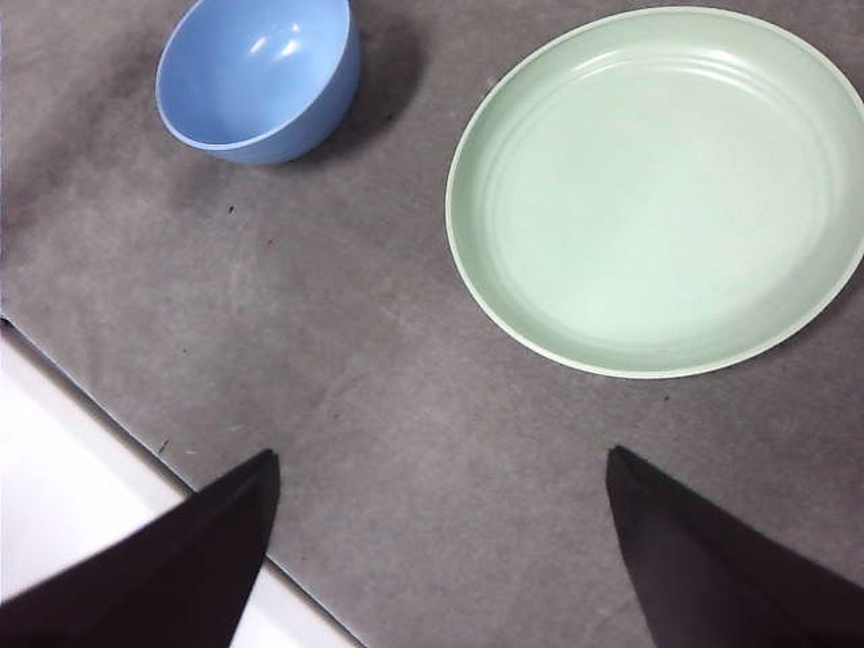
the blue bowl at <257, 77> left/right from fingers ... 12.9 cm left
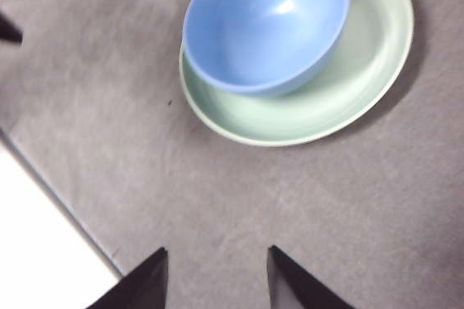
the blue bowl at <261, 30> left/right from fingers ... 4.3 cm right
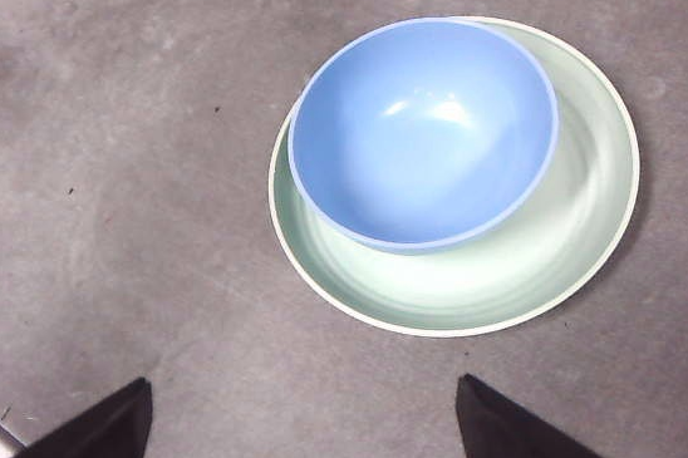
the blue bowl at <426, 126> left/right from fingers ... 7.8 cm right
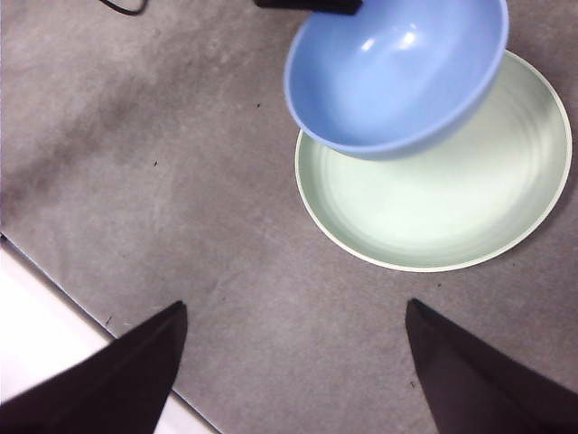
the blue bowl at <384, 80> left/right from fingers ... 5.8 cm right
